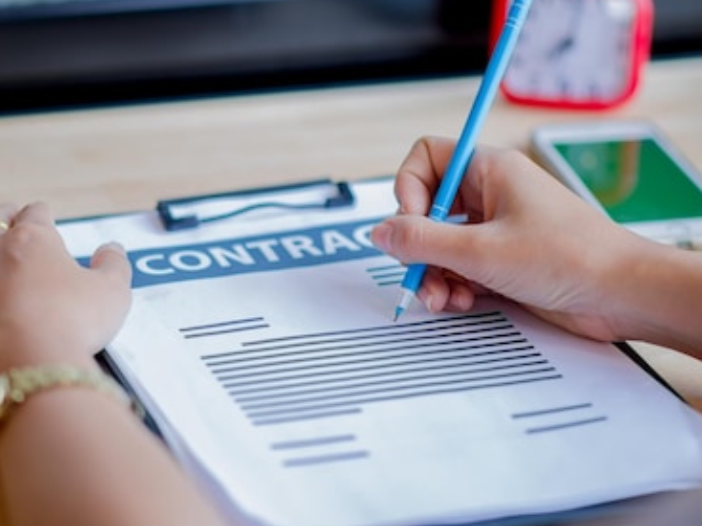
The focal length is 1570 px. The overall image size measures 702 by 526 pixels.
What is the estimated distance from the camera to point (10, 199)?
100cm

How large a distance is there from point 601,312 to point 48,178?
39 centimetres

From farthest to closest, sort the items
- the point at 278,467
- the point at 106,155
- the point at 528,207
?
the point at 106,155 → the point at 528,207 → the point at 278,467

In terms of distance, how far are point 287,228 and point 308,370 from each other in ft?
0.55

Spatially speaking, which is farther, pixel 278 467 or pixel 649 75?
pixel 649 75

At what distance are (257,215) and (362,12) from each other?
29cm

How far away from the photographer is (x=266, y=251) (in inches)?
37.0

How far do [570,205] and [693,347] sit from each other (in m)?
0.10

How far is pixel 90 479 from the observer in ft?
2.23

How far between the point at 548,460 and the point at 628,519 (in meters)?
0.05

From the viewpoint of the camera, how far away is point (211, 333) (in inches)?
33.4

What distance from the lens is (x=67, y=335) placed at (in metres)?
0.79

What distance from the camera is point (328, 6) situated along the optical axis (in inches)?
47.1

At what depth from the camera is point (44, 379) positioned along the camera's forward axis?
0.74 meters

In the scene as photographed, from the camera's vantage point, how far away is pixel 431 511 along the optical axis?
0.72 meters

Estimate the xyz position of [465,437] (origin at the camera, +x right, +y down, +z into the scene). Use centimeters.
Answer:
(6, 9, 77)

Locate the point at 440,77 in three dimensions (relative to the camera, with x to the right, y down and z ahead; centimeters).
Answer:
(7, -15, 124)

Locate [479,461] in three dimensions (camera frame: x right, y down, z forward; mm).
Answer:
(61, 95, 757)

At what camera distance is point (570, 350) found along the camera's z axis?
86 centimetres

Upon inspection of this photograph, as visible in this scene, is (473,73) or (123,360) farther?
(473,73)

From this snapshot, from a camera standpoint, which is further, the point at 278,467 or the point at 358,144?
the point at 358,144

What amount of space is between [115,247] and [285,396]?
17cm

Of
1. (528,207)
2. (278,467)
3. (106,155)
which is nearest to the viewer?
(278,467)
